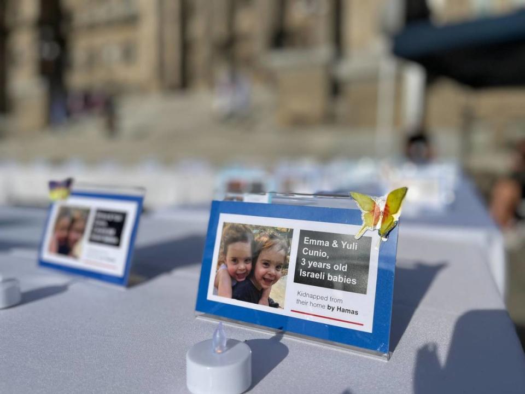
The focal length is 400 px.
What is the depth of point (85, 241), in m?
0.419
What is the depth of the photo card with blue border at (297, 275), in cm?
29.9
